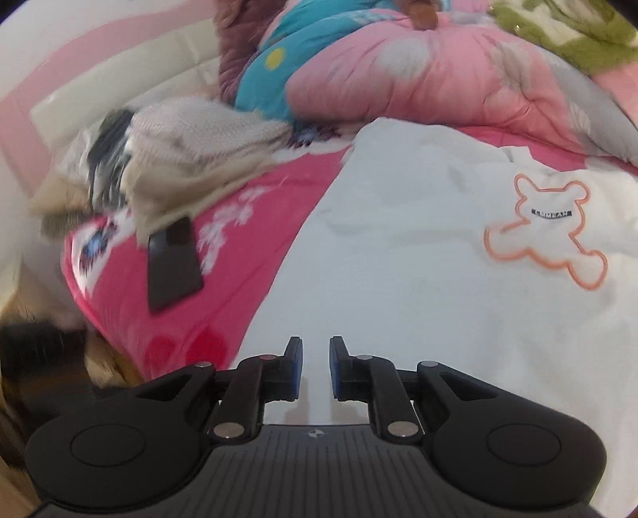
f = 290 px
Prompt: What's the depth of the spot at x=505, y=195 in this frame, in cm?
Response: 27.8 centimetres

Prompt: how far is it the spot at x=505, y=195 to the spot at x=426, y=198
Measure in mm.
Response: 96 millimetres

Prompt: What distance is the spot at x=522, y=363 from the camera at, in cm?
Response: 16.4 centimetres

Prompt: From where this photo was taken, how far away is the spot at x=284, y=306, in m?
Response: 0.252 metres

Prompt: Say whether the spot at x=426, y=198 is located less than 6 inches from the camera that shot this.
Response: Nope

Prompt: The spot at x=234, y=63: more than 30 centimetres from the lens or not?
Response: Yep

